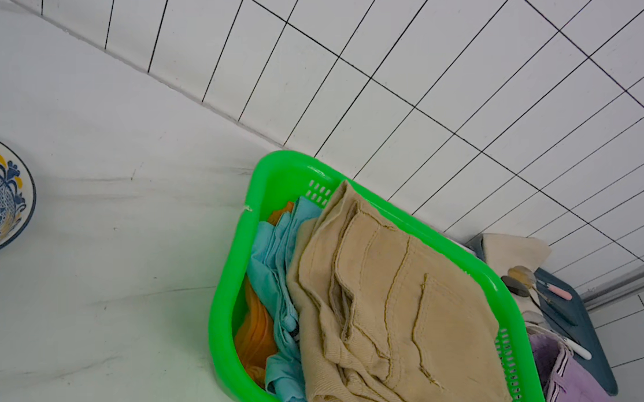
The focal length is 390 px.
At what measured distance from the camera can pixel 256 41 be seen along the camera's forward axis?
1.625ft

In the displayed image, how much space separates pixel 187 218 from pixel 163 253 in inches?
2.18

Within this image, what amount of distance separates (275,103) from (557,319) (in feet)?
2.11

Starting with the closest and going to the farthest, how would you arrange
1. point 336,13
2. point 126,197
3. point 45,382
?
point 45,382 < point 126,197 < point 336,13

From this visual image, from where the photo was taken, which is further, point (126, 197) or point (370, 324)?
point (126, 197)

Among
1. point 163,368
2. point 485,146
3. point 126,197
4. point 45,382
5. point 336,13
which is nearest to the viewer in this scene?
point 45,382

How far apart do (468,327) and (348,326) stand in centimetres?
17.0

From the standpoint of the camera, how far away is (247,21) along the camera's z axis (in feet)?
1.58

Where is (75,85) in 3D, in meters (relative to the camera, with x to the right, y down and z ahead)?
(-0.286, -0.124, 0.433)

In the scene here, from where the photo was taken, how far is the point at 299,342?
295 millimetres

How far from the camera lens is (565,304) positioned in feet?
2.70

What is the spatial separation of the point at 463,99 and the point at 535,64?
0.08 metres

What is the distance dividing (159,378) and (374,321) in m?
0.19

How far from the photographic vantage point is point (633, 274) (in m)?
0.82

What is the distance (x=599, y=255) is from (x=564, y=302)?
10.4 cm

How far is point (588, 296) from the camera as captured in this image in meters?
0.86

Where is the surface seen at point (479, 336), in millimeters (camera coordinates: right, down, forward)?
(162, 135, 418)

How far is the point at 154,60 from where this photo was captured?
19.85 inches

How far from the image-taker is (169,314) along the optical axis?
342 millimetres

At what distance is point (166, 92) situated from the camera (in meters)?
0.52

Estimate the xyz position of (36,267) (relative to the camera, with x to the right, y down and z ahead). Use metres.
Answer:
(-0.242, 0.052, 0.296)

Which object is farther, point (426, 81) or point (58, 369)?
point (426, 81)
